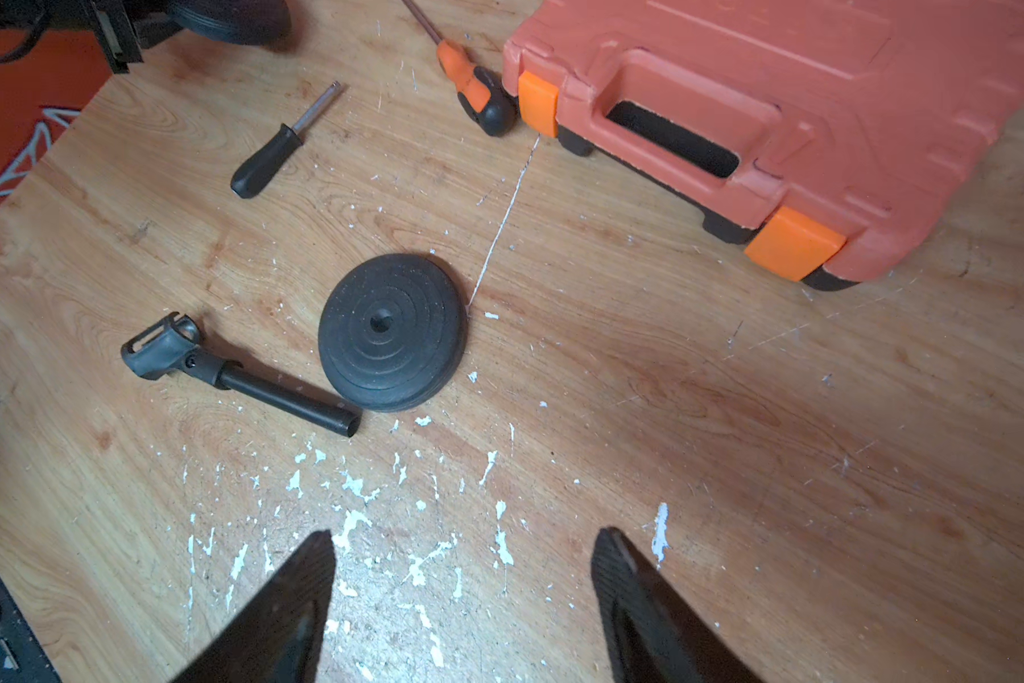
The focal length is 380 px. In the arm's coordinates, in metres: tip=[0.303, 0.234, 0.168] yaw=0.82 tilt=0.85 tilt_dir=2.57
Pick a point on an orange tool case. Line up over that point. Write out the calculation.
Orange tool case: pixel (817, 117)
Spot straight below the gripper: (519, 516)
Offset right in the image ≈ 0.179 m
Offset up in the image ≈ 0.196 m
Image right, in the arm's axes = (cos(yaw), sin(yaw)) = (cos(0.82), sin(0.82)) = (0.682, 0.731)
Image up, in the arm's axes = (-sin(yaw), cos(yaw)) = (-0.731, 0.682)
Move = offset right × image right + offset up × image up = 0.179 × (0.682, 0.731) + 0.196 × (-0.731, 0.682) = (-0.021, 0.265) m
Goal = tip + move = (0.303, 0.234) + (-0.021, 0.265) = (0.282, 0.499) m
Length of the move = √((-0.021)² + 0.265²) = 0.266 m
Lined up to begin with (within 0.02 m)? 0.266 ≥ 0.02, so no
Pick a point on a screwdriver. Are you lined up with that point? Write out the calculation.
Screwdriver: pixel (252, 176)
Spot straight below the gripper: (519, 516)
Offset right in the image ≈ -0.233 m
Offset up in the image ≈ 0.267 m
Image right, in the arm's axes = (cos(yaw), sin(yaw)) = (cos(0.82), sin(0.82)) = (0.682, 0.731)
Image up, in the arm's axes = (-sin(yaw), cos(yaw)) = (-0.731, 0.682)
Move = offset right × image right + offset up × image up = -0.233 × (0.682, 0.731) + 0.267 × (-0.731, 0.682) = (-0.354, 0.012) m
Goal = tip + move = (0.303, 0.234) + (-0.354, 0.012) = (-0.051, 0.246) m
Length of the move = √((-0.354)² + 0.012²) = 0.354 m
Lined up (within 0.02 m)? 0.354 ≥ 0.02, so no
